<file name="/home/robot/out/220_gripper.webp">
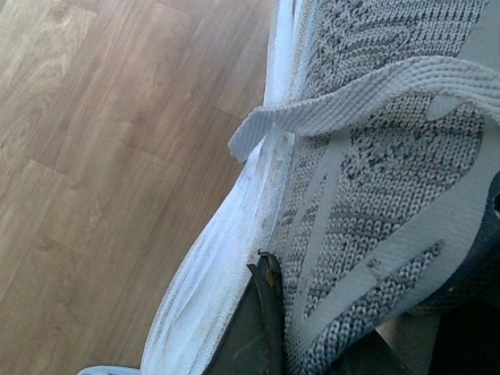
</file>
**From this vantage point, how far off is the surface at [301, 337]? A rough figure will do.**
Somewhere near 7 cm.

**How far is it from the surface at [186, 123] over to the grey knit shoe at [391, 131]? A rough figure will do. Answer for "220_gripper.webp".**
Roughly 64 cm.

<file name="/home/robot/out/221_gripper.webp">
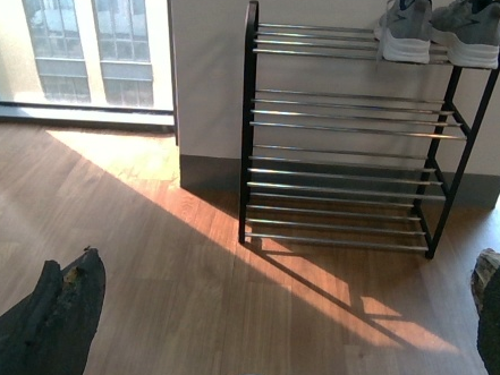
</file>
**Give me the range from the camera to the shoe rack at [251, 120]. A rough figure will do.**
101 cm, roughly.

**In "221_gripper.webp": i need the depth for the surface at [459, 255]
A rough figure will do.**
109 cm or so.

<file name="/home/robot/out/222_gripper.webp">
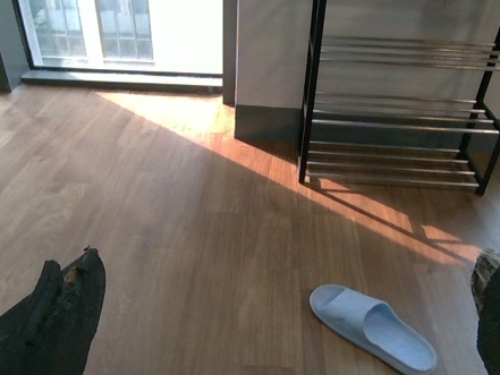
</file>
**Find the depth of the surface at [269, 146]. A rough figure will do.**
The surface at [269, 146] sits about 122 cm away.

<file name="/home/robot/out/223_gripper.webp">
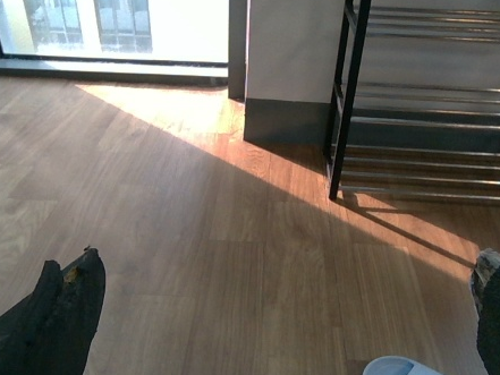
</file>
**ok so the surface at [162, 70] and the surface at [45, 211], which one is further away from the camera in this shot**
The surface at [162, 70] is further.

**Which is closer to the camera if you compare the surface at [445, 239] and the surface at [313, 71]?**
The surface at [445, 239] is closest.

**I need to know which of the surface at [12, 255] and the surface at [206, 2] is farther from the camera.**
the surface at [206, 2]

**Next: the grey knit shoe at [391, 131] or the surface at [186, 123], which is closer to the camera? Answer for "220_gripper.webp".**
Looks like the grey knit shoe at [391, 131].

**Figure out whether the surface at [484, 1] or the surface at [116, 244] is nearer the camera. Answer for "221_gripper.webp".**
the surface at [484, 1]

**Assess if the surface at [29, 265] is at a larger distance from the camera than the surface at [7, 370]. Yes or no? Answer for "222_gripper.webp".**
Yes.

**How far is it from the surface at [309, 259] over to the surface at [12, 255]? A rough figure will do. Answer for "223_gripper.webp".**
Just about 54 cm.

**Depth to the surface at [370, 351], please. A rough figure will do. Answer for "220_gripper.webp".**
7 cm.

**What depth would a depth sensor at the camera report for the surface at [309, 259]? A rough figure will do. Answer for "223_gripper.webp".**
82 cm from the camera.

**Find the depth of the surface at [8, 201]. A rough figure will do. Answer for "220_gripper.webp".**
Roughly 74 cm from the viewpoint.

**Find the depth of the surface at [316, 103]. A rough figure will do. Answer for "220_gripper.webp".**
Around 9 cm.

